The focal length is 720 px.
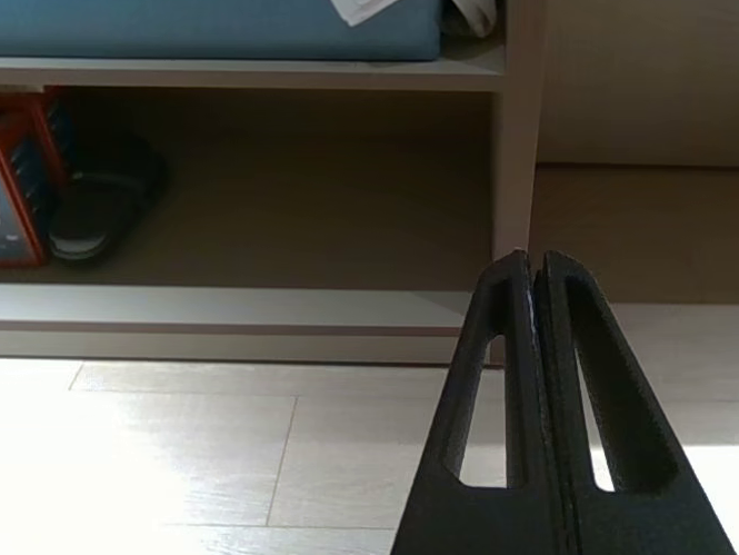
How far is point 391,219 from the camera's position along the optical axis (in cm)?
112.1

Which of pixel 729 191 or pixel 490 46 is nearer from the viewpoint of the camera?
pixel 490 46

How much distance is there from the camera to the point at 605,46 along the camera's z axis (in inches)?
46.59

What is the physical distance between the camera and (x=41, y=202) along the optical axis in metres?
1.075

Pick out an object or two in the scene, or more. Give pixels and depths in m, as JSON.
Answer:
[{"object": "dark shoe", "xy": [102, 206], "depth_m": 1.097}]

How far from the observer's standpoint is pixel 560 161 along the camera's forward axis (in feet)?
4.379

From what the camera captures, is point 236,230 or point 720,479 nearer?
point 720,479

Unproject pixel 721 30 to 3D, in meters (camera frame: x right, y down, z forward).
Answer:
(0.582, -0.410, 1.135)

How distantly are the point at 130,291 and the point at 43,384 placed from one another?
0.542 ft

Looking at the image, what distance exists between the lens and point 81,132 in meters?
1.182

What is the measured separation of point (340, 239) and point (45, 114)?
447mm

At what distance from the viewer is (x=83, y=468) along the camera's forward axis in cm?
92.2

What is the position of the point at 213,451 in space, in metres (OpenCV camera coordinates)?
(-0.189, 0.215, 0.922)

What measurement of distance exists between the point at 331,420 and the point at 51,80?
49.5 cm

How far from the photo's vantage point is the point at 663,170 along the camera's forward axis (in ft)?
4.239

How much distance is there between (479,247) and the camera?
101.7cm

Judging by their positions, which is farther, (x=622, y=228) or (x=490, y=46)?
(x=622, y=228)

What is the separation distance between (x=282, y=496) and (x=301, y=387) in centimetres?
16.6
